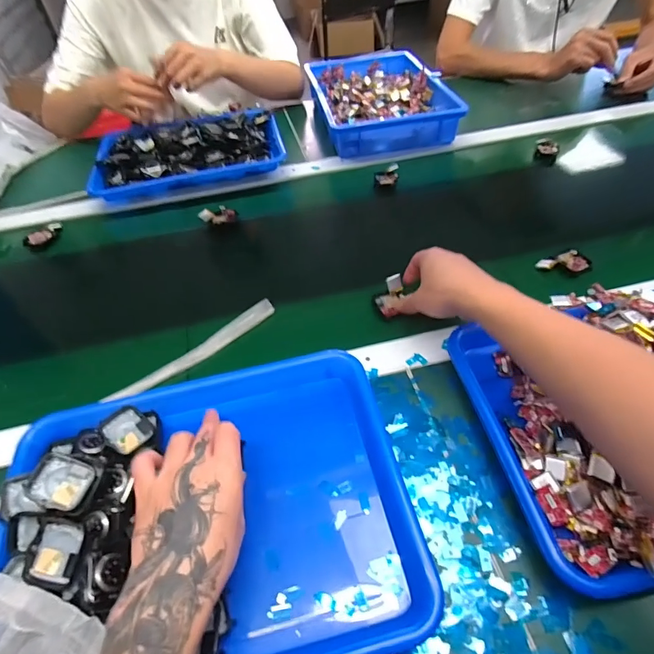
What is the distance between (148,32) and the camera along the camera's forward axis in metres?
0.838

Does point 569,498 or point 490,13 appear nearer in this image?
point 569,498

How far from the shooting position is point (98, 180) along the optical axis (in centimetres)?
68.0

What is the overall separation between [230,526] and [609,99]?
1050mm

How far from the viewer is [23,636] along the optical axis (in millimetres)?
264

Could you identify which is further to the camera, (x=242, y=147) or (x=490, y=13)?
(x=490, y=13)

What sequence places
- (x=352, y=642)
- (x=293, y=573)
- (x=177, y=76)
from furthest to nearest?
(x=177, y=76)
(x=293, y=573)
(x=352, y=642)

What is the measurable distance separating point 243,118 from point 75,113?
1.052ft

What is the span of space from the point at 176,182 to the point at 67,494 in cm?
50.9

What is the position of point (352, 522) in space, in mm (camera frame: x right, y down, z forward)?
(22, 166, 345)

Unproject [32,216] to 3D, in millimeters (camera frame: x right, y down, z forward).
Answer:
(-486, -182, 674)

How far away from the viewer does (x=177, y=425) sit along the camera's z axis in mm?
407

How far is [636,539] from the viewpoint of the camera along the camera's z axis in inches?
11.56

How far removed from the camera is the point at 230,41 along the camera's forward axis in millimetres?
871

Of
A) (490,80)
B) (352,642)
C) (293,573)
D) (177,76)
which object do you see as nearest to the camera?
(352,642)

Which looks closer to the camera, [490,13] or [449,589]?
[449,589]

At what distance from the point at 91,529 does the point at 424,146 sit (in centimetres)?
72.9

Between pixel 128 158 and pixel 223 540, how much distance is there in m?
0.661

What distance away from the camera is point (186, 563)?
25.7cm

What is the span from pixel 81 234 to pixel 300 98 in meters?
0.558

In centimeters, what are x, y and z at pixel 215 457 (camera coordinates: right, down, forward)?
(-8.6, 10.0, 31.4)

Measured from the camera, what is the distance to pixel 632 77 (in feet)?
2.671

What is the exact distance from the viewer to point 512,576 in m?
0.317
